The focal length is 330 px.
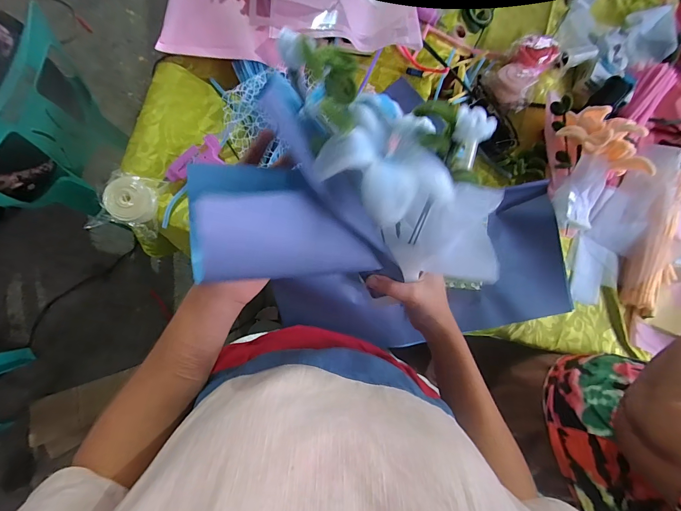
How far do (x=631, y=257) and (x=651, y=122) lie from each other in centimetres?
30.9

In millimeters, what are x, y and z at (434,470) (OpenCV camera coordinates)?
(58, 133, 203)

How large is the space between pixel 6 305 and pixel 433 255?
145.1cm

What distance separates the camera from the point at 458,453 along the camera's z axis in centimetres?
21.8

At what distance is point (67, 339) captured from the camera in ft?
3.567

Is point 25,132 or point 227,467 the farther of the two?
point 25,132

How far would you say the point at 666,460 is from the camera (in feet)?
1.166

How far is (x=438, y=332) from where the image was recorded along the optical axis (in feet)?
1.217

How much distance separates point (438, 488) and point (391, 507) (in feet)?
0.105

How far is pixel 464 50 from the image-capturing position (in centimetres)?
64.3

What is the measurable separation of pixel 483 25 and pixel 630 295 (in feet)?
1.996

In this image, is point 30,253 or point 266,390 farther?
point 30,253

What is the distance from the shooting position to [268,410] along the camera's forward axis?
0.726 ft

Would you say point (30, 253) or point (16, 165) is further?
point (30, 253)

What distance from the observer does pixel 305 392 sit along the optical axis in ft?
0.869

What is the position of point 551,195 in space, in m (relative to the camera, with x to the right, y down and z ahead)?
(0.395, -0.112, 0.612)

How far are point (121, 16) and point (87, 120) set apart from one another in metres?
0.684

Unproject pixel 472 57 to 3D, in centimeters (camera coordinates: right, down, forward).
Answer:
(25.5, -38.2, 63.4)

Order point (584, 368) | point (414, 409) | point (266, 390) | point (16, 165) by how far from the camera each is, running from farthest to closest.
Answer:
point (16, 165), point (584, 368), point (414, 409), point (266, 390)

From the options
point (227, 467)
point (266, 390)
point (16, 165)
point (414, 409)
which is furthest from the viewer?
point (16, 165)

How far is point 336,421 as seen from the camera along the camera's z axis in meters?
0.229

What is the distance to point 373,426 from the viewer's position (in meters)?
0.235

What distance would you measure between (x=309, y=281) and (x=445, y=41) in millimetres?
529
